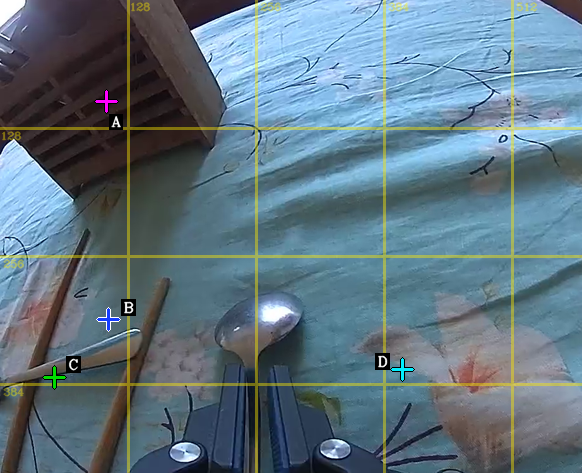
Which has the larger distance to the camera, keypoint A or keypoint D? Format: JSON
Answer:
{"value": "keypoint A"}
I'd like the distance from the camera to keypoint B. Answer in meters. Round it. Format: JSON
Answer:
{"value_m": 0.18}
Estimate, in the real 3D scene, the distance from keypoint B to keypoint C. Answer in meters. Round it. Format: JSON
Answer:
{"value_m": 0.04}
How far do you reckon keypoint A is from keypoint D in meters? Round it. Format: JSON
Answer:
{"value_m": 0.23}
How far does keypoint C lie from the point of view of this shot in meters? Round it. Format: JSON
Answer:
{"value_m": 0.16}
